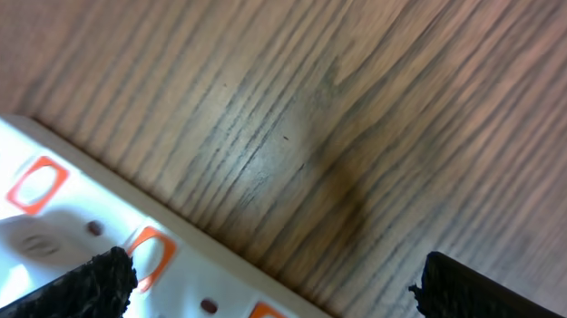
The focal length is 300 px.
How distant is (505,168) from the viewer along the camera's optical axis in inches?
4.82

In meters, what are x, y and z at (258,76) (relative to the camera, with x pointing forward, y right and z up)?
(0.131, -0.011, 0.037)

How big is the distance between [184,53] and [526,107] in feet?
0.49

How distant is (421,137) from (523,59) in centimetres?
5.2

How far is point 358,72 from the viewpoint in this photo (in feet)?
0.42

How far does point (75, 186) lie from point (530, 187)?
0.19 metres

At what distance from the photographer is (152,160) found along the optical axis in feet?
0.45

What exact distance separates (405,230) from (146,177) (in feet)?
0.39

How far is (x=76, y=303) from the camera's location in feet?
0.23

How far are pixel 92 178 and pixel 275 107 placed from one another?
83 mm

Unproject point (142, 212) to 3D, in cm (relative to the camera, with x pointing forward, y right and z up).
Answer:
(12.0, -5.7, -2.2)

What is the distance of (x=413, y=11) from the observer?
0.407 feet

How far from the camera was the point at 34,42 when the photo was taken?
0.460 ft

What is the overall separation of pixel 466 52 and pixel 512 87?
0.02m

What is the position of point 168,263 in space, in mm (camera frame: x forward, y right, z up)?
(114, -45, -41)

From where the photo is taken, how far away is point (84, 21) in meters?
0.14

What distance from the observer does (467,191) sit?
4.89 inches

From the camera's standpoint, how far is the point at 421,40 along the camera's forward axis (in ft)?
0.41
